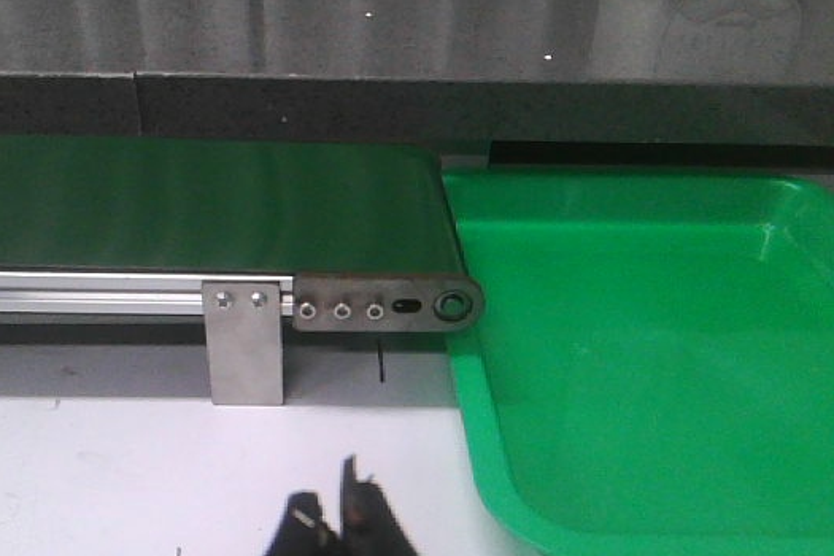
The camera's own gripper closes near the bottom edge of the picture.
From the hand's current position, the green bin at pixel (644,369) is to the right.
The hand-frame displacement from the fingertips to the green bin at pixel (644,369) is 15.5 cm to the right, 8.2 cm down and 26.3 cm forward.
